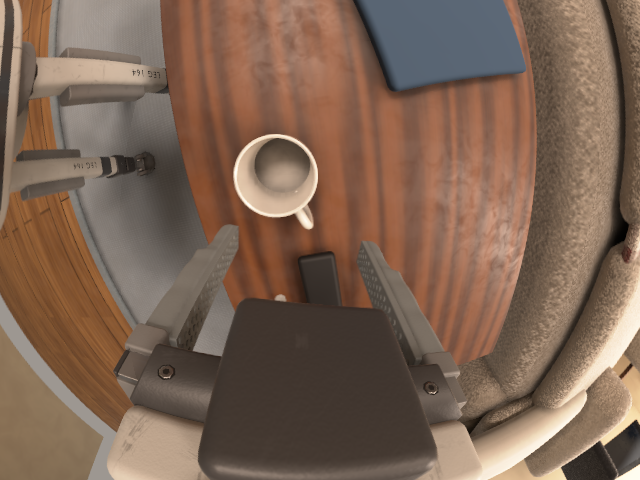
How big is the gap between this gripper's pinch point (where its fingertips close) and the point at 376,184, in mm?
236

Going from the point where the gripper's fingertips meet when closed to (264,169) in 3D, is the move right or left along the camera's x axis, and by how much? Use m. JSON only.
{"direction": "left", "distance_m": 0.063}

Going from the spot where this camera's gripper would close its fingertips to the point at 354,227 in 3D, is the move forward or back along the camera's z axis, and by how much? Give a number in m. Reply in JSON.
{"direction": "forward", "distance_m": 0.224}

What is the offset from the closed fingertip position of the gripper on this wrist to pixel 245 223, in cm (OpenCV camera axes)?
(-10.0, -2.8, 21.1)

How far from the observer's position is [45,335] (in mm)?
1066

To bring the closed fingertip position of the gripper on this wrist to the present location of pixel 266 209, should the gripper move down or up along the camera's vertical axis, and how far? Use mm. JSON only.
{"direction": "up", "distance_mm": 38}

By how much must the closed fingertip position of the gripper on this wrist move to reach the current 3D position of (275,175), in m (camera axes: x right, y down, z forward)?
(-0.048, -0.093, 0.178)

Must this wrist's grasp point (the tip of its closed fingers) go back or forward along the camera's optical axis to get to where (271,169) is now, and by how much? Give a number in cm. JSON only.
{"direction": "forward", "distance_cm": 17.4}

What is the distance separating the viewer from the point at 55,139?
0.56m

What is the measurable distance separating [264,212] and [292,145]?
0.12 m

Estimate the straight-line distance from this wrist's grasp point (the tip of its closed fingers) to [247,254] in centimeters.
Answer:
25.6

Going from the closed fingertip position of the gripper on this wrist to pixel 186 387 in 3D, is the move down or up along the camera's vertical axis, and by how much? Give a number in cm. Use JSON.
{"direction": "down", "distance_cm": 3.1}

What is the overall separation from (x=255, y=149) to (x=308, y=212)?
0.11m

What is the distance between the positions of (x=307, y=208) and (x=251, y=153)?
10.5 centimetres

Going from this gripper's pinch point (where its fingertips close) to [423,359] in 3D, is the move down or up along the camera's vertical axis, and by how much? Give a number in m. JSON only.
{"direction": "down", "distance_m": 0.039}

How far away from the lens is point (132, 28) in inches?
18.72

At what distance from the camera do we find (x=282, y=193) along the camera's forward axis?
35.3cm

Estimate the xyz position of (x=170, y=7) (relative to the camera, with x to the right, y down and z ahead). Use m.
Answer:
(-0.226, -0.351, 0.224)

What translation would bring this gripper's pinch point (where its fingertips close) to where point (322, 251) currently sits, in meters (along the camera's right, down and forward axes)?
(0.018, 0.015, 0.238)

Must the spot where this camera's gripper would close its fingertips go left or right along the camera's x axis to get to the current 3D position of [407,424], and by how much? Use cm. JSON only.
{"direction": "right", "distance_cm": 2.6}
